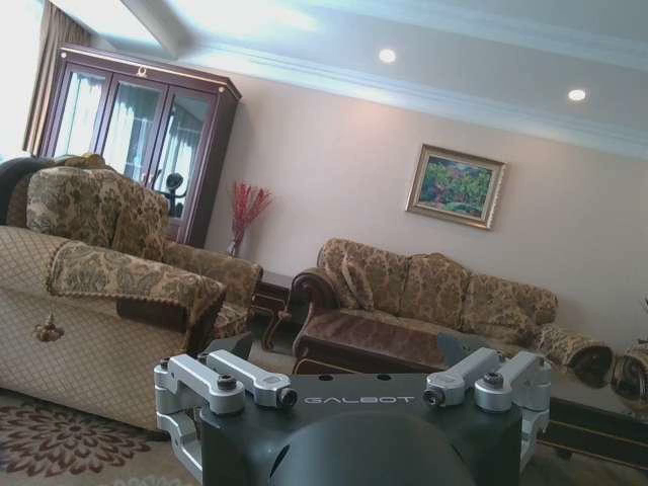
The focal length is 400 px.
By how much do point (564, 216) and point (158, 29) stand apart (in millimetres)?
4024

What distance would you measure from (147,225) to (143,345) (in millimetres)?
753

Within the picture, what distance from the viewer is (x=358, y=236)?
12.304ft

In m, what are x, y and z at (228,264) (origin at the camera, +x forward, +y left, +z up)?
(2.355, 0.571, -0.098)

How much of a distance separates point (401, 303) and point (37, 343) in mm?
2567

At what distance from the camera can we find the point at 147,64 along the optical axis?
3.427 meters

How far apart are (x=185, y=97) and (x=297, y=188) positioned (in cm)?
125.4

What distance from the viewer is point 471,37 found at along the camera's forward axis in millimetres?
2754

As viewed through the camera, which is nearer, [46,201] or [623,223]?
[46,201]

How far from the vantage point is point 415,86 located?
3.698 meters

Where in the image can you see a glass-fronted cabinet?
[137, 137]

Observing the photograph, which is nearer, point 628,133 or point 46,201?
point 46,201

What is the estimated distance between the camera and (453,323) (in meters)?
3.351

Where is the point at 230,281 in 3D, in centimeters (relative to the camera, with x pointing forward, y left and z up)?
(230.2, 54.6, -19.5)

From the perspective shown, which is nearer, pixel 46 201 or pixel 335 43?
pixel 46 201

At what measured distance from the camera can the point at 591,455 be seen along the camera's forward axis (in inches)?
63.30

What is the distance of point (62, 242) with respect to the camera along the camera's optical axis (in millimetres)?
1471

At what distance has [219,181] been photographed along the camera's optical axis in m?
3.817
